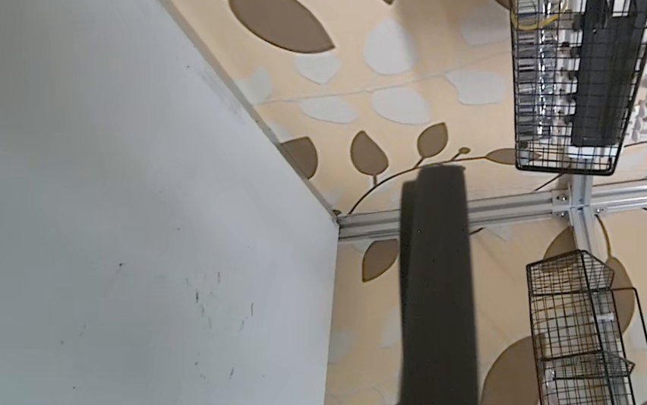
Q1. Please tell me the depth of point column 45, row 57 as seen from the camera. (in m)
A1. 0.392 m.

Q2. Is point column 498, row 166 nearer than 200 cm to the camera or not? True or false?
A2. True.

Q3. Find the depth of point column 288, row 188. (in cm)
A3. 71.7 cm.

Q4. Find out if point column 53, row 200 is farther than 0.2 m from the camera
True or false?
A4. True.

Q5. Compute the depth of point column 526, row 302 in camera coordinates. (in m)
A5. 0.771 m.

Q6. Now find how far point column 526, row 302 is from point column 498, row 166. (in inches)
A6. 8.1 in.

